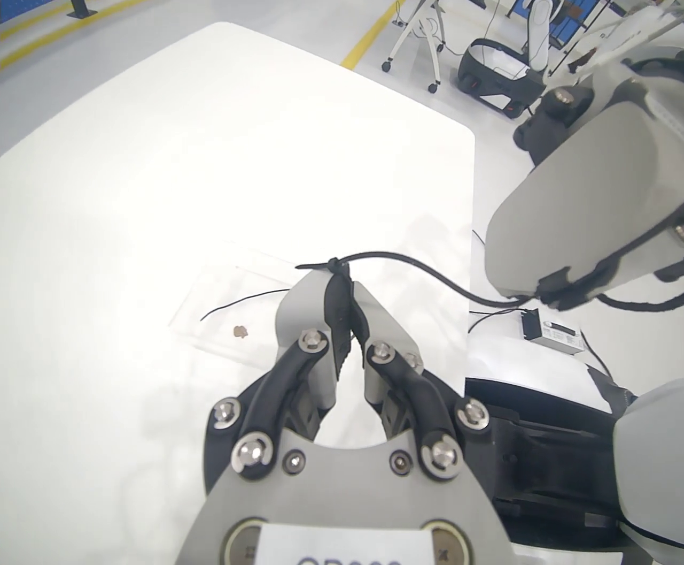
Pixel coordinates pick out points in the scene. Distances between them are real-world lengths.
Euclidean the spot at column 74, row 208–the spot at column 438, row 387: 36.9cm
depth at the spot at column 434, row 283: 32.8cm
the spot at column 438, row 387 camera range: 8.3cm
foreground pick, the spot at column 220, row 39 vs the spot at column 117, row 36: the spot at column 220, row 39
the spot at column 329, row 83/the spot at column 100, row 32 farther from lens: the spot at column 100, row 32
